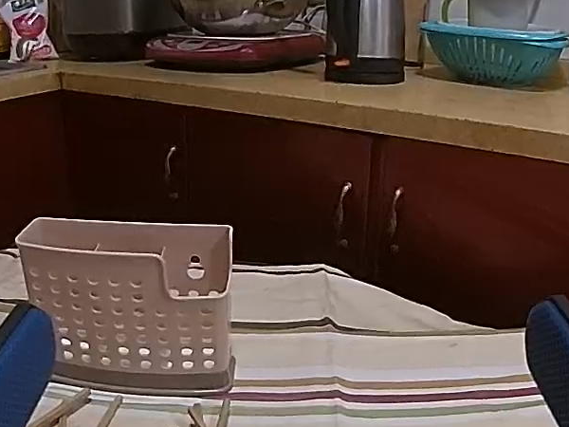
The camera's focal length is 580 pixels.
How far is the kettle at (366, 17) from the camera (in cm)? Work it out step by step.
Physical size ≈ 14.1 cm
Endpoints: (326, 17), (404, 18)
Size in the image = sqrt((404 - 326)^2 + (18 - 17)^2) = 78 px
Distance from the camera = focal length * physical size / size in the image = 580 * 14.1 / 78 = 104.8 cm
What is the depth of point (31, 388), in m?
0.098
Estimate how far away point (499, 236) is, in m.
0.784
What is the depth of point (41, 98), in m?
1.152
